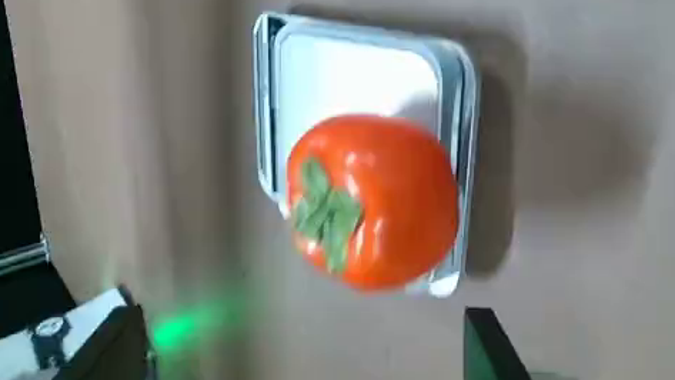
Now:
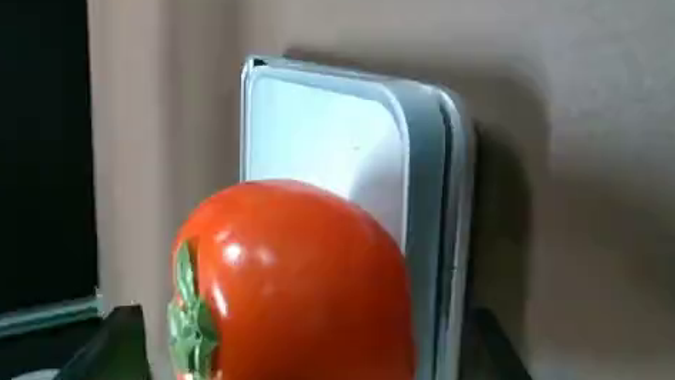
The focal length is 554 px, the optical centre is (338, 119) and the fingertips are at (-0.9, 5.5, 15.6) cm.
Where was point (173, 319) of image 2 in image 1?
[295, 211]
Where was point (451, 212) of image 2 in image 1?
[466, 125]
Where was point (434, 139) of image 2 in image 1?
[455, 78]
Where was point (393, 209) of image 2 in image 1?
[431, 126]
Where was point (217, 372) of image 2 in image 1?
[360, 227]
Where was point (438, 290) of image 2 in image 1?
[458, 176]
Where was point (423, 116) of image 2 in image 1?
[448, 63]
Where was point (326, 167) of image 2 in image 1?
[371, 100]
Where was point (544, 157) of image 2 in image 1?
[525, 85]
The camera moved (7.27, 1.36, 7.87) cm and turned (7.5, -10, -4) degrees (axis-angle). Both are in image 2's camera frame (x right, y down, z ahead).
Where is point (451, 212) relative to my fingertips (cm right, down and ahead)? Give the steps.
Match in image 1: (466, 125)
Lens distortion: small
Corrected for the turn = (466, 125) rotated by (-7.5, 10, 4) degrees = (572, 214)
Parallax in x = 572 - 451 = 121 px
Pixels from centre = 572 - 338 = 234 px
Depth = (focal length * move right - pixels from centre * move ahead) / parallax = (554 * 7.27 - 234 * 7.87) / 121 = (4027.58 - 1841.58) / 121 = 2186 / 121 = 18.1 cm
Right of the camera = (x - centre x) * depth / focal length = (451 - 338) * 18.1 / 554 = 3.7 cm
Down from the camera = (y - centre y) * depth / focal length = (212 - 119) * 18.1 / 554 = 3.0 cm
From the fingertips = (right, down, depth) - fingertips = (3.7, 3.0, 18.1) - (-0.9, 5.5, 15.6) = (4.6, -2.5, 2.5) cm
Would the fingertips close on that exact spot? no
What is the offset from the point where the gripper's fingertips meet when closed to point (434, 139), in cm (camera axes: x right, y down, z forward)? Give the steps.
Match in image 1: (455, 78)
Lens distortion: small
Corrected for the turn = (455, 78) rotated by (-7.5, 10, 4) degrees = (561, 163)
Parallax in x = 561 - 434 = 127 px
Pixels from centre = 561 - 338 = 223 px
Depth = (focal length * move right - pixels from centre * move ahead) / parallax = (554 * 7.27 - 223 * 7.87) / 127 = (4027.58 - 1755.01) / 127 = 2272.57 / 127 = 17.9 cm
Right of the camera = (x - centre x) * depth / focal length = (434 - 338) * 17.9 / 554 = 3.1 cm
Down from the camera = (y - centre y) * depth / focal length = (139 - 119) * 17.9 / 554 = 0.6 cm
From the fingertips = (right, down, depth) - fingertips = (3.1, 0.6, 17.9) - (-0.9, 5.5, 15.6) = (4.0, -4.9, 2.3) cm
Would the fingertips close on that exact spot? no
